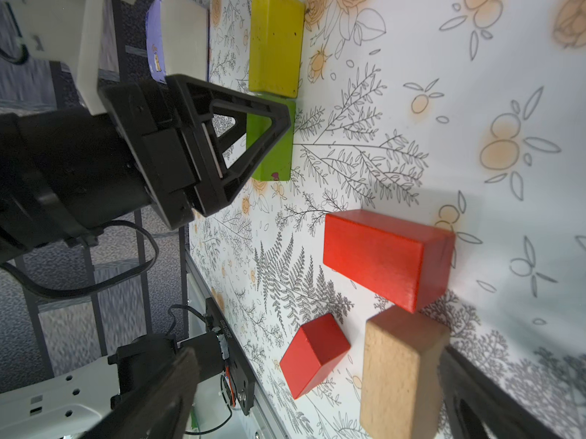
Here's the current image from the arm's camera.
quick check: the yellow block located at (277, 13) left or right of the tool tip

Left.

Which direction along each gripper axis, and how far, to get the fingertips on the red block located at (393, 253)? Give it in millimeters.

33 millimeters to the right, 27 millimeters up and 28 millimeters forward.

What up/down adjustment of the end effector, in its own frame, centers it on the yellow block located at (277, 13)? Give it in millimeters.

131 millimeters up.

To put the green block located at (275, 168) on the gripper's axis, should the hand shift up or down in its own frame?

Up.

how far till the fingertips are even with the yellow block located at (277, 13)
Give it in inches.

5.9 inches.

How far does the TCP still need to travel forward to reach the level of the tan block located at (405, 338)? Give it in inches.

0.6 inches.

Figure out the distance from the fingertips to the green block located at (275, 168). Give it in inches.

5.8 inches.

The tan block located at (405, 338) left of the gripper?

No.

